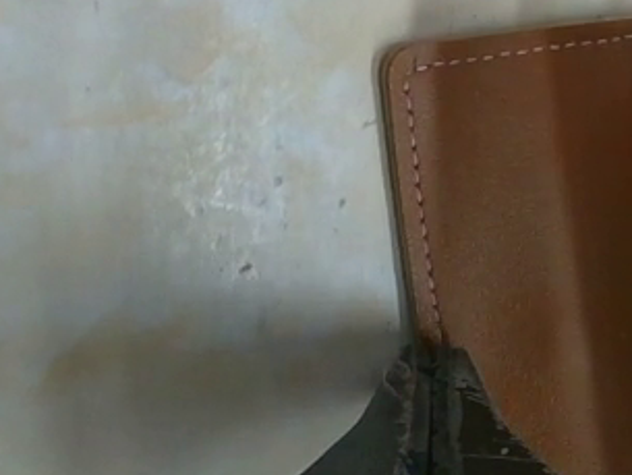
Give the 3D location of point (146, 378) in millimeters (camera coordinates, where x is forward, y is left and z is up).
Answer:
(131, 24, -20)

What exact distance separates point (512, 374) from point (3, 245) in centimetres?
8.8

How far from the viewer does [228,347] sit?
13.6 centimetres

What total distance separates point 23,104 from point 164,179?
2.0 centimetres

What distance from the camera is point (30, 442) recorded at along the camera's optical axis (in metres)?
0.125

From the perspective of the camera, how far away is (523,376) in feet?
0.525

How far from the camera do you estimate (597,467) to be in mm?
171

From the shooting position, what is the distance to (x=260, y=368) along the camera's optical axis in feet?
0.455

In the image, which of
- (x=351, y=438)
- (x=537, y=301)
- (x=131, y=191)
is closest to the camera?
(x=351, y=438)

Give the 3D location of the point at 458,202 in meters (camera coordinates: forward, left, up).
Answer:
(0.148, -0.024, 0.006)

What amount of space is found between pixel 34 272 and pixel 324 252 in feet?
0.139

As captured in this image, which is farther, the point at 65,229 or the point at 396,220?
the point at 396,220

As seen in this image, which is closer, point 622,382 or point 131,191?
point 131,191

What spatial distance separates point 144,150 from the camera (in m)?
0.125

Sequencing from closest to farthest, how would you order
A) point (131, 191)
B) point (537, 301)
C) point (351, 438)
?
point (351, 438), point (131, 191), point (537, 301)

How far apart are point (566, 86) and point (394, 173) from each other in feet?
0.120

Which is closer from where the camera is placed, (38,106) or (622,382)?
(38,106)

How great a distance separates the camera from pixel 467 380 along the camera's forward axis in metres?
0.128

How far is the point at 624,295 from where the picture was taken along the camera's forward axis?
0.548 feet

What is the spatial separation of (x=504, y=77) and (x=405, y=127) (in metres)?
0.021

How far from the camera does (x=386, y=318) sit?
14.8 centimetres

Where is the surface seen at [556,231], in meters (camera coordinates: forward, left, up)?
(0.157, -0.043, 0.001)

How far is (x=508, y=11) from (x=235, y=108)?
0.170ft
